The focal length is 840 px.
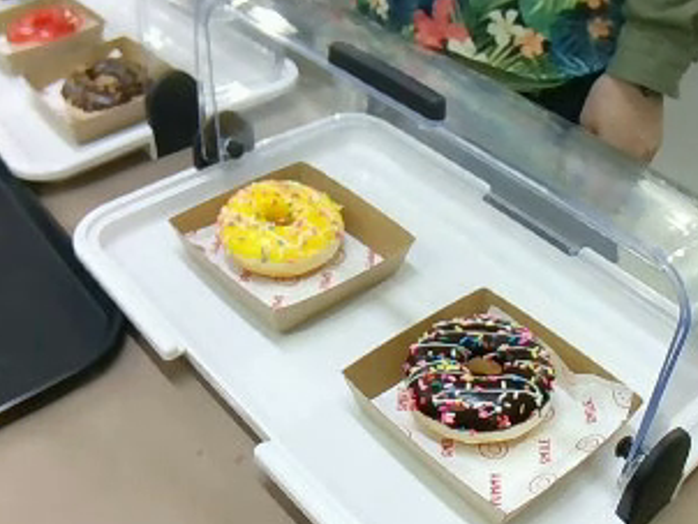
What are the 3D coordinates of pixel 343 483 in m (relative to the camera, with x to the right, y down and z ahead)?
(-0.004, 0.130, 0.485)

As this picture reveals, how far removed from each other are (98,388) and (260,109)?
0.31 metres

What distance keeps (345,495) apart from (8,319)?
296mm

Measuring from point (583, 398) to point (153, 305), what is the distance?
0.30m

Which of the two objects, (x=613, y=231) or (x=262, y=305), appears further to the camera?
(x=262, y=305)

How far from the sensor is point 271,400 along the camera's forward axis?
537mm

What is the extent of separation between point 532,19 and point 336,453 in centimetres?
45.4

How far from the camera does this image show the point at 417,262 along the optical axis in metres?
0.63

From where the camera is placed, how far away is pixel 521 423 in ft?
1.57

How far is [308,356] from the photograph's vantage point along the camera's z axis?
566mm

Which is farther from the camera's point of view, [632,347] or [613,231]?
[632,347]

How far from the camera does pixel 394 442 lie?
0.51 m

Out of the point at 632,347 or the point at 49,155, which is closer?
the point at 632,347

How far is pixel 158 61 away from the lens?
84.0 centimetres

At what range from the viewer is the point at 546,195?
0.43m

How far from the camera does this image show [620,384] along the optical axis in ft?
1.64

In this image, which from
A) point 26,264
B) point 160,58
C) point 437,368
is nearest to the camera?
point 437,368

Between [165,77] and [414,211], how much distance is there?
0.25 m

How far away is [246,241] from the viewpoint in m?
0.60

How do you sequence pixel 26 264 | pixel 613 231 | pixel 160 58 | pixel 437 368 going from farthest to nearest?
1. pixel 160 58
2. pixel 26 264
3. pixel 437 368
4. pixel 613 231

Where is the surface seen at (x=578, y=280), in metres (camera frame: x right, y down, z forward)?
(0.168, 0.013, 0.602)

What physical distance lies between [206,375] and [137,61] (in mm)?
462

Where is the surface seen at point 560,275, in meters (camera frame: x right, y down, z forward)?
(0.156, 0.009, 0.609)
